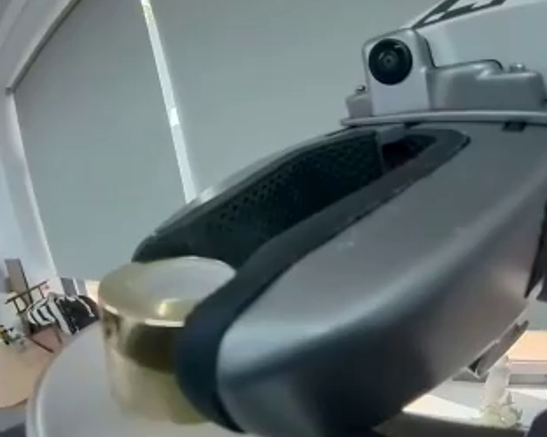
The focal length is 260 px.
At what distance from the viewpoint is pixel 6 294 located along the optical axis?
1766 millimetres

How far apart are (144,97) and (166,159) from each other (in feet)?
1.121

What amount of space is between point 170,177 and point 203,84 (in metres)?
0.437

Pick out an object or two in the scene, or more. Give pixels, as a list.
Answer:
- small container [173, 434]

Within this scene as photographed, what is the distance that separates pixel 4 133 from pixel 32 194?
0.641 m

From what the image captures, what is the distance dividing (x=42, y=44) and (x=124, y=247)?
1686mm

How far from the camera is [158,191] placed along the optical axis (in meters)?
1.212

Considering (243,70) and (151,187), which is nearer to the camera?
(243,70)

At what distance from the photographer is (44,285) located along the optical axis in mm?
1510

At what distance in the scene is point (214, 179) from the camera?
112.0 centimetres

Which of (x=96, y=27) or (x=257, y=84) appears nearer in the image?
(x=257, y=84)

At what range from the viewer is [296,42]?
921mm

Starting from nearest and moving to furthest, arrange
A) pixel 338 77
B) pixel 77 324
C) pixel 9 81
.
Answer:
pixel 338 77 < pixel 77 324 < pixel 9 81

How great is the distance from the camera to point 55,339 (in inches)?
48.81

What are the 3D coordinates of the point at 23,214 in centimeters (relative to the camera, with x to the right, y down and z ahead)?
(-212.0, -13.3, 162.4)

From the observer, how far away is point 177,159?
45.17 inches

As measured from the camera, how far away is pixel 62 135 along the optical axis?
4.609 ft

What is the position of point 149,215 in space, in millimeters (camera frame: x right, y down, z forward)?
(-627, -28, 1260)
